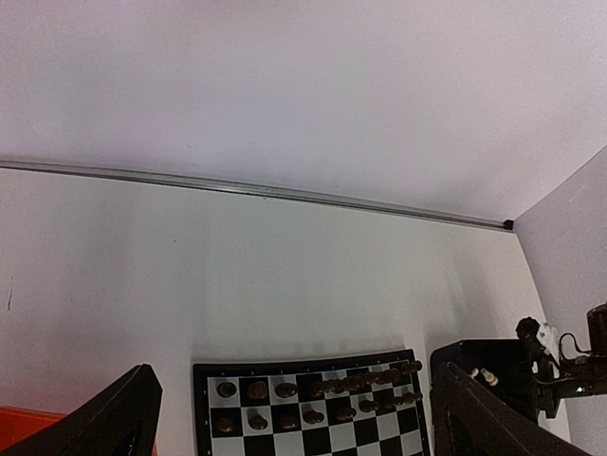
Query: What's the left-right separation from the fingertips to the board at (382,432)?
Result: right by 10.4 cm
Query: So is the small pawn at (313,417) left of the fingers, or right of them?
Result: right
Query: What distance along the pointing axis separates the jaws from the small pawn at (313,417)?
Result: 11.8 cm
Query: Tell me how far into the scene the board at (382,432) sits, measured from the camera.
Result: 31.9 cm
